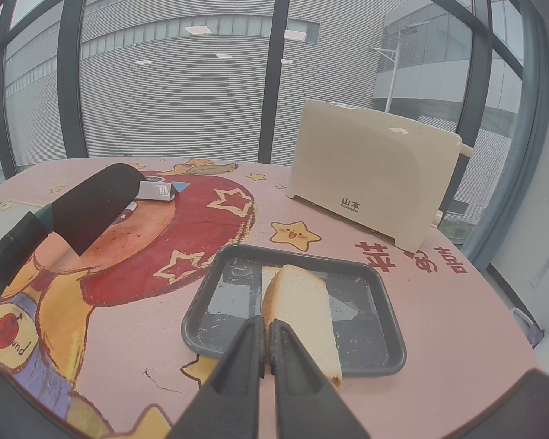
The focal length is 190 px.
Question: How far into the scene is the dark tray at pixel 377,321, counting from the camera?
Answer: roughly 141 millimetres

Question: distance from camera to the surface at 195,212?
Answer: roughly 258 millimetres

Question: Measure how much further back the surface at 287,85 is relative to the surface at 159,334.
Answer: roughly 794 millimetres

